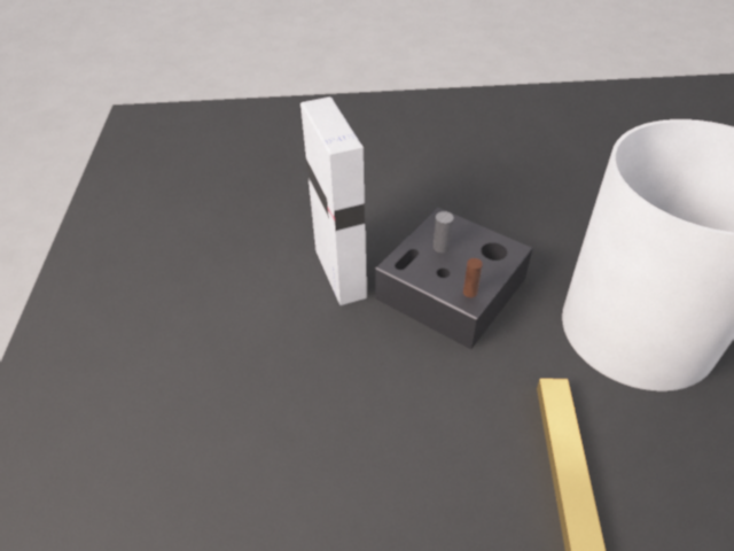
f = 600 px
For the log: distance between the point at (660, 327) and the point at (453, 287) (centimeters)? 10 cm
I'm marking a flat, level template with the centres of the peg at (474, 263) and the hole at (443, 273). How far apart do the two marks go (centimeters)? 2 cm
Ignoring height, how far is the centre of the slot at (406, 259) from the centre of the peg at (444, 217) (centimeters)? 2 cm
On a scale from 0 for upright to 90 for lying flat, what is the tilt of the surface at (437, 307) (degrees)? 1°
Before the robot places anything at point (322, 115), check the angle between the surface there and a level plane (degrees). 0°
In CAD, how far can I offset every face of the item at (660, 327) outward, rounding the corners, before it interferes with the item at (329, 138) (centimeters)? 11 cm
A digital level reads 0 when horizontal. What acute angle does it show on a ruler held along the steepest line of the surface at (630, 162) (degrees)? 90°
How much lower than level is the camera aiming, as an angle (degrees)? 46°
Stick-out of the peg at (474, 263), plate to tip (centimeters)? 2 cm
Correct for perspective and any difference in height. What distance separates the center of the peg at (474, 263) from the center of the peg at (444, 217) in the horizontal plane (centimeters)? 4 cm
